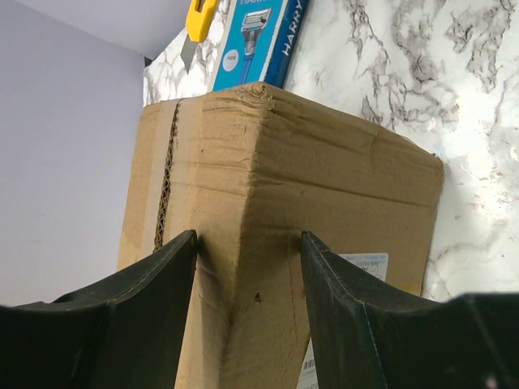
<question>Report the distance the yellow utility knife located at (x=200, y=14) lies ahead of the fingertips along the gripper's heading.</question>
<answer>Approximately 14.2 cm.</answer>
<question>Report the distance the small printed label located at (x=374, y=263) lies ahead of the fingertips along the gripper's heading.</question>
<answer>Approximately 1.1 cm.</answer>
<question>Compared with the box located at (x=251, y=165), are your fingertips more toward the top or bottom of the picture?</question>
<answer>Bottom.</answer>
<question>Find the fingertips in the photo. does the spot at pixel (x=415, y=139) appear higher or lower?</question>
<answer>Higher.</answer>
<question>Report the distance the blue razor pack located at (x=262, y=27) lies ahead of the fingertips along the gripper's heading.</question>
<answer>Approximately 31.8 cm.</answer>
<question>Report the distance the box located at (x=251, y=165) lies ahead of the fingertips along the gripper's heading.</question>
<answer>Approximately 0.8 cm.</answer>
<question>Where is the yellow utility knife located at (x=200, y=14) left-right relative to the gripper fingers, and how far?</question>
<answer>3.3 cm to the left.</answer>
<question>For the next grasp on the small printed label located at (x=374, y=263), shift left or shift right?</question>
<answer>Right.</answer>
